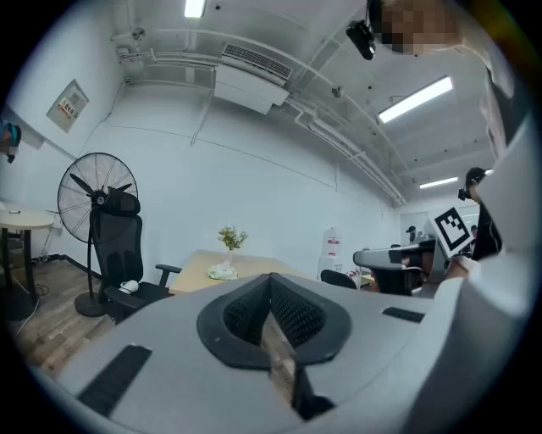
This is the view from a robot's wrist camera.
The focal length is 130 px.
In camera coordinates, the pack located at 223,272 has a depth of sixty-nine centimetres.
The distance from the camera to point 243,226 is one hundred fifty-eight centimetres.
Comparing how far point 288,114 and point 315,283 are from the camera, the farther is point 288,114.
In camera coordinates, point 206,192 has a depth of one hundred forty-four centimetres.
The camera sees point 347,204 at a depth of two hundred fifty-two centimetres.
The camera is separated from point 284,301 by eight centimetres.
